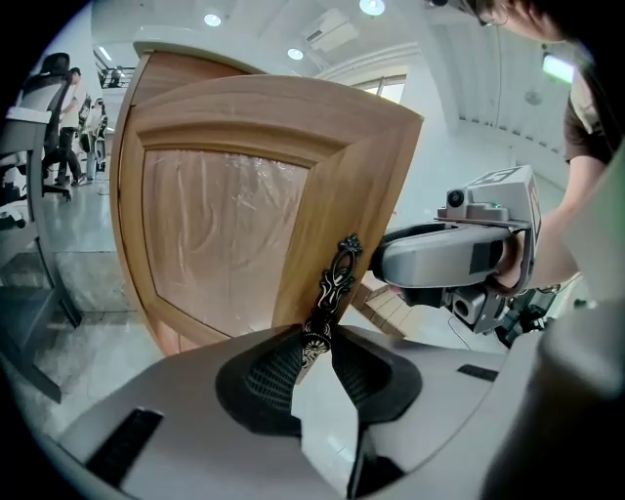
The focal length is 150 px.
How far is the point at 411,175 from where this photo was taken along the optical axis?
2.272 metres

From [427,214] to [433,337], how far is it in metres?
2.100

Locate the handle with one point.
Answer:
(334,278)

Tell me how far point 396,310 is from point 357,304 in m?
0.300

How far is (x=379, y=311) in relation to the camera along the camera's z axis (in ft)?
2.904

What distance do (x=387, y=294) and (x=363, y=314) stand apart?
0.323 metres

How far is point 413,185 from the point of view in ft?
7.442

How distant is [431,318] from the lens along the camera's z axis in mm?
1048

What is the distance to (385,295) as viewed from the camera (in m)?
1.091

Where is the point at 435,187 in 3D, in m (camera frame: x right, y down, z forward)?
(2.058, -1.115, 1.995)

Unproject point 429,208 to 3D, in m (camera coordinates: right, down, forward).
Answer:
(1.959, -0.748, 2.107)

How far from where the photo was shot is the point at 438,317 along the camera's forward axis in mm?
1145

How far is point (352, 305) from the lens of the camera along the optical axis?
1.008 meters

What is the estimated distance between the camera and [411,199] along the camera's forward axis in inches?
91.37

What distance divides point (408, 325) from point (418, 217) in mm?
2164
